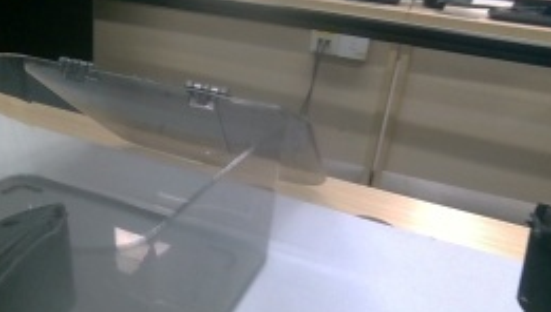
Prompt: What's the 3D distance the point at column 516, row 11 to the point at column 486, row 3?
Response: 0.09 m

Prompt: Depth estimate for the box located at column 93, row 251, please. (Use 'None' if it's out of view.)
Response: 0.13 m

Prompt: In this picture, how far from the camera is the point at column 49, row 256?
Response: 0.08 m

